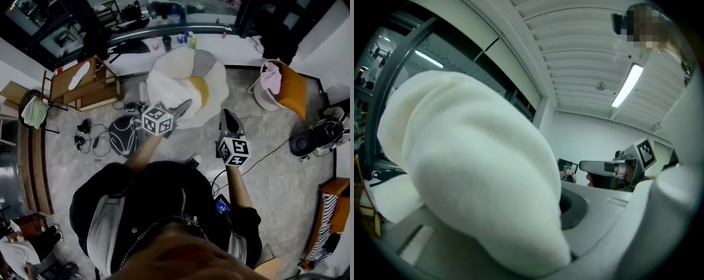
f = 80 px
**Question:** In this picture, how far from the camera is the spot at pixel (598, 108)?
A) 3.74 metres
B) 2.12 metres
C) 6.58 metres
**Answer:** B

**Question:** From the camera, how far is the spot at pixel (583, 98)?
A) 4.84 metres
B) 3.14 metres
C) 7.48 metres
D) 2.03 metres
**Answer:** D

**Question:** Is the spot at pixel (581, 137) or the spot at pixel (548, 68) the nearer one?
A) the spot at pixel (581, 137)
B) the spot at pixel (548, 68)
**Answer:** B

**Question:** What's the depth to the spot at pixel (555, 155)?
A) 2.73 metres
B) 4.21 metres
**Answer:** A

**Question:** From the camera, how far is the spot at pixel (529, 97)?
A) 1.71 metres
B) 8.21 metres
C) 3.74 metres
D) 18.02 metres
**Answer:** A

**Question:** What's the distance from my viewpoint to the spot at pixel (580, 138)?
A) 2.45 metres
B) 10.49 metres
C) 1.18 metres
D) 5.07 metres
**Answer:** A

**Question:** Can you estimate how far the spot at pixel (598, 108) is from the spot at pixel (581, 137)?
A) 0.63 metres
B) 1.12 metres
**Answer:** B

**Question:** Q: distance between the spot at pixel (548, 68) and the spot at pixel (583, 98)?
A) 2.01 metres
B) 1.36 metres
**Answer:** B

